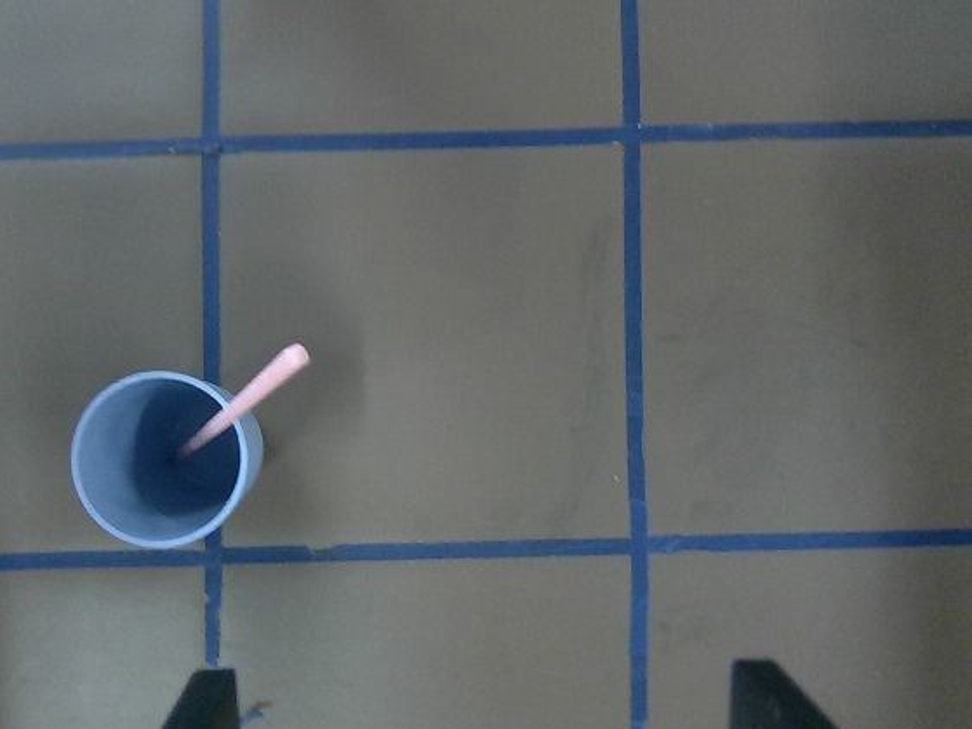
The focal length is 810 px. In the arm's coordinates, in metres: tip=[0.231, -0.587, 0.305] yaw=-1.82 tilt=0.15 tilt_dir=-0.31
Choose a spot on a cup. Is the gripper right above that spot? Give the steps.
Cup: pixel (169, 465)
Where the gripper would land: (438, 510)
Gap right in the image ≈ -0.154 m
Gap up in the image ≈ 0.030 m
Image right, in the arm's axes = (cos(yaw), sin(yaw)) = (cos(-1.82), sin(-1.82)) = (-0.247, -0.969)
Image up, in the arm's axes = (-sin(yaw), cos(yaw)) = (0.969, -0.247)
Move = gap right * image right + gap up * image up = -0.154 * (-0.247, -0.969) + 0.030 * (0.969, -0.247) = (0.067, 0.142) m
New position = tip + move = (0.231, -0.587) + (0.067, 0.142) = (0.298, -0.445) m
Length of the move = sqrt(0.067^2 + 0.142^2) = 0.157 m
Lined up (within 0.02 m)? 0.157 >= 0.02, so no
